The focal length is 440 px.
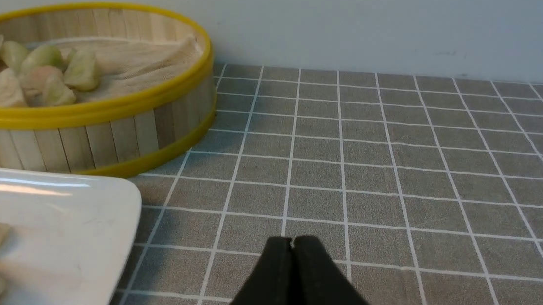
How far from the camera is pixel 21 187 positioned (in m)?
0.34

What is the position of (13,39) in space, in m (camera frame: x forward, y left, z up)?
(0.483, 0.280, 0.123)

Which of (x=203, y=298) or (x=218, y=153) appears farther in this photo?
(x=218, y=153)

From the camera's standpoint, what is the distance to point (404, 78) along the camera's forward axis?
0.53m

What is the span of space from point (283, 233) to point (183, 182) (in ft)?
0.32

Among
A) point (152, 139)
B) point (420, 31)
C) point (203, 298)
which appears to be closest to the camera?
point (203, 298)

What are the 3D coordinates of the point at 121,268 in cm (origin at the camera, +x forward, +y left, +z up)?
(27.2, 9.2, -7.1)

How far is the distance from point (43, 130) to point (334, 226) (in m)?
0.23

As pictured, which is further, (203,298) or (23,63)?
(23,63)

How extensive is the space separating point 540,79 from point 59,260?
1.774 ft

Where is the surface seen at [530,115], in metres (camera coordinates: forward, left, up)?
(0.463, -0.268, 0.038)

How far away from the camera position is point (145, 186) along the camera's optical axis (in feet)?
1.17

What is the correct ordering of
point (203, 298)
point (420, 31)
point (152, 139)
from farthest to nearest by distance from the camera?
point (420, 31) → point (152, 139) → point (203, 298)

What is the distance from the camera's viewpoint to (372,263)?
29.8 centimetres

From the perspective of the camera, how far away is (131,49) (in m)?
0.49

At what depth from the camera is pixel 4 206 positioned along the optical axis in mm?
324

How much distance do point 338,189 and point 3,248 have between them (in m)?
0.24

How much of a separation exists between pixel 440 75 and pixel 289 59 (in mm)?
183

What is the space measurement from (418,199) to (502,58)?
0.28m

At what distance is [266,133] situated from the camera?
0.42m

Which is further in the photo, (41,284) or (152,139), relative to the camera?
(152,139)

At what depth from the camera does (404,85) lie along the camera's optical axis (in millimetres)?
517

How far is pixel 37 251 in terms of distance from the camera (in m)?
0.29
